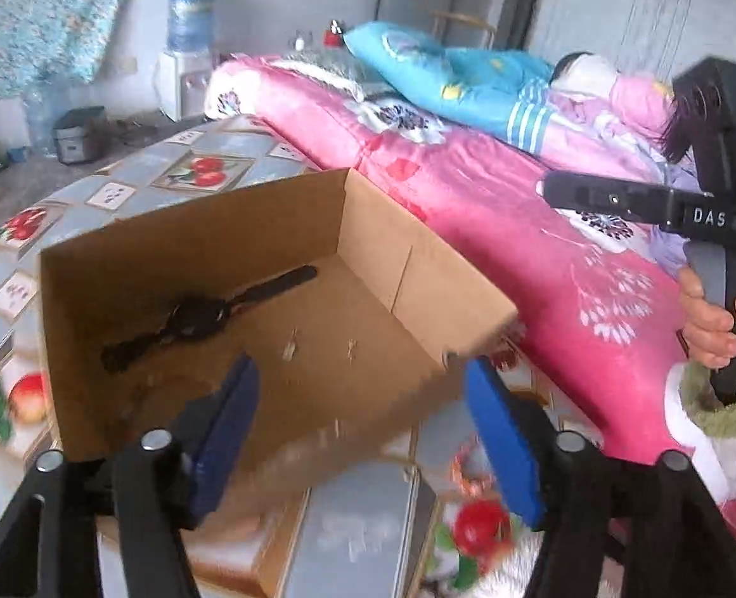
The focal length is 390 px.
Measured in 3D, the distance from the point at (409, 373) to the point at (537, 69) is 137.9 centimetres.
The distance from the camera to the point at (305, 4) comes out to 181.0 centimetres.
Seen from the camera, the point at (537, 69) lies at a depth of 118.2 centimetres.
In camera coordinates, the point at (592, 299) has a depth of 42.6 centimetres.
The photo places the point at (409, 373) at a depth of 35.4 centimetres.
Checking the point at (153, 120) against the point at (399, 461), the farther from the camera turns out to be the point at (153, 120).
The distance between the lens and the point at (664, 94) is 70.8 centimetres.
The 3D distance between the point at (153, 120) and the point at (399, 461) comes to 209.1 centimetres.
